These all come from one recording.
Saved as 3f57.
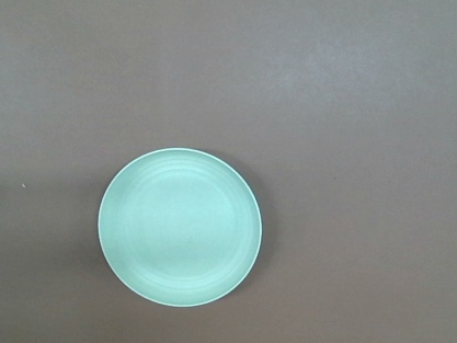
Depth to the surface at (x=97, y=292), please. Approximately 62.5 centimetres.
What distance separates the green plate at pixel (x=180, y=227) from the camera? I'd estimate 60.0 centimetres.
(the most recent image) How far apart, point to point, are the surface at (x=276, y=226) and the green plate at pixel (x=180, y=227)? About 13.7 centimetres, straight-line.
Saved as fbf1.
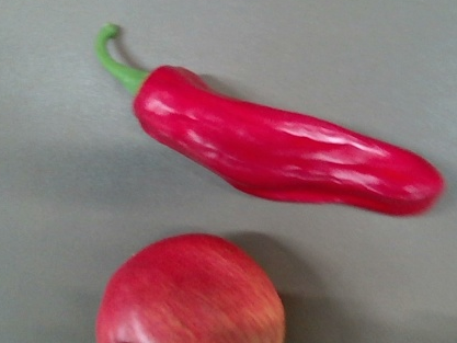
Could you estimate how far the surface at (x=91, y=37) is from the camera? I'd say 23.2 centimetres.
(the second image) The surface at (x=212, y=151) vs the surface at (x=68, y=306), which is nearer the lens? I'd say the surface at (x=212, y=151).
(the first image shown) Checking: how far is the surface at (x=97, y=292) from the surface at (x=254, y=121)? Straight line: 34.1 centimetres.
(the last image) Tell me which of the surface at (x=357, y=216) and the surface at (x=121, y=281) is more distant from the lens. My answer is the surface at (x=357, y=216).
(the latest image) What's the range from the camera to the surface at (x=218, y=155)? Somewhere near 17.6 centimetres.
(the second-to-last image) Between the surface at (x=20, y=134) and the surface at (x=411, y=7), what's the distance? About 55.0 centimetres apart.
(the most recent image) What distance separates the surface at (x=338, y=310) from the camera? 20.1 centimetres.
